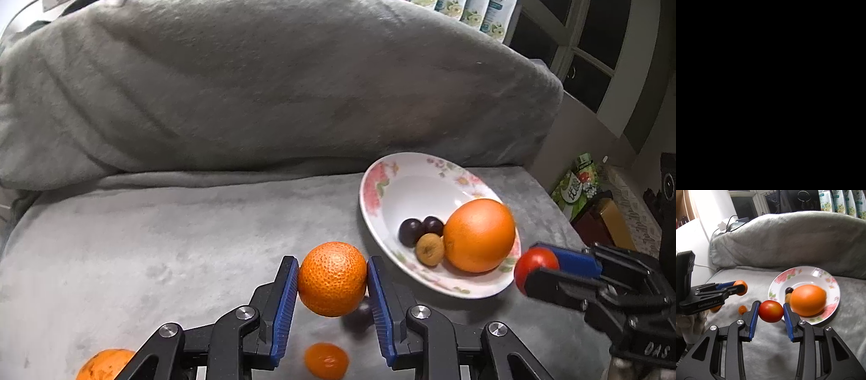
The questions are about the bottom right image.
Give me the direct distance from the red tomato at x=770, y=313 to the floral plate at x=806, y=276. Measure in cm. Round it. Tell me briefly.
19 cm

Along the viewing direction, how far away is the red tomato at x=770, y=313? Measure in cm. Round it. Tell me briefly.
That's 11 cm.

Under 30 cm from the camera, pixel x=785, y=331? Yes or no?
yes

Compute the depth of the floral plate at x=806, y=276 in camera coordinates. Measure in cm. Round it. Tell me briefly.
25 cm.

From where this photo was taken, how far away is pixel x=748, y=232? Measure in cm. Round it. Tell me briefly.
It's 26 cm away.

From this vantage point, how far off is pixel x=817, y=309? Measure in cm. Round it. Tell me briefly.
That's 14 cm.

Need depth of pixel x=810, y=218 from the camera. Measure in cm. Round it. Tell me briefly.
16 cm.

